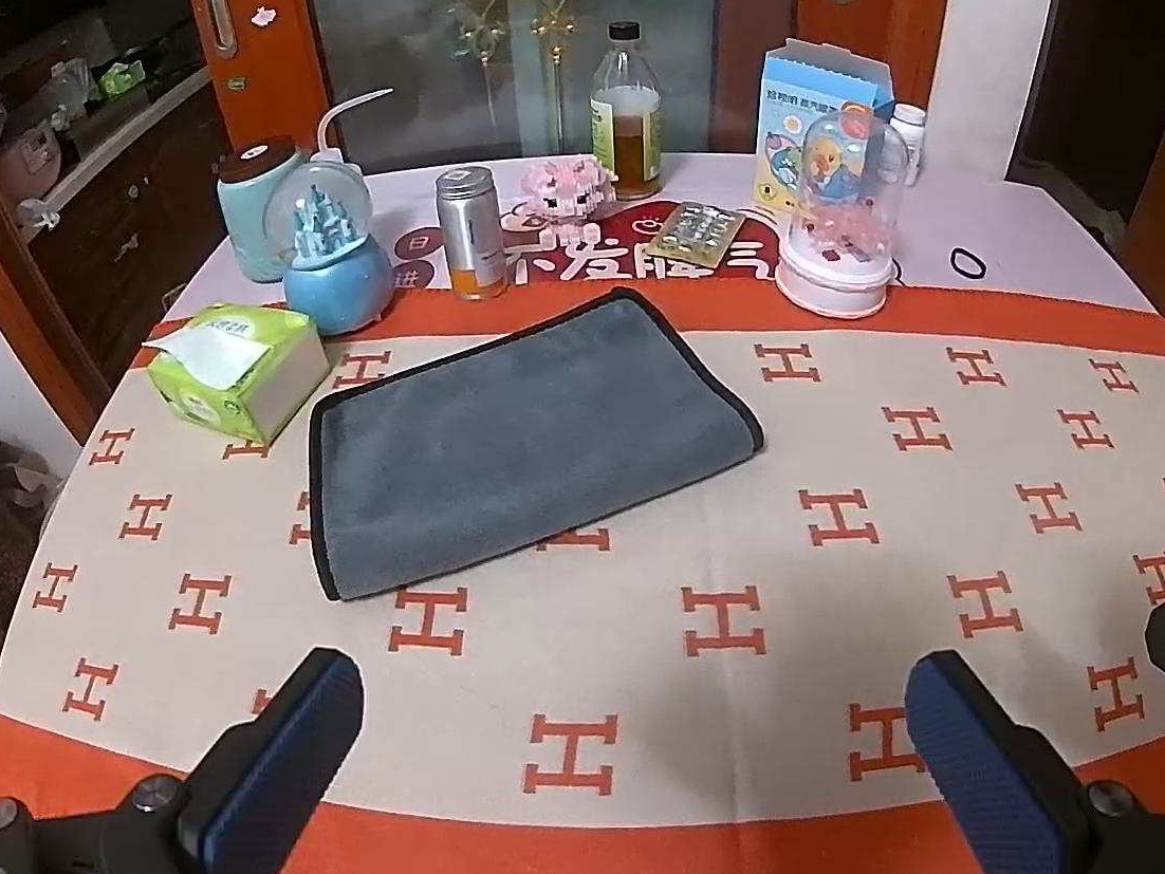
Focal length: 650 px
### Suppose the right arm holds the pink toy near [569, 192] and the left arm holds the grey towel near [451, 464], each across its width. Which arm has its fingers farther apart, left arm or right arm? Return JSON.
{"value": "left arm"}

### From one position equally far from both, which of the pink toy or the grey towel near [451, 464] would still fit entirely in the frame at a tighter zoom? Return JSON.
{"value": "the pink toy"}

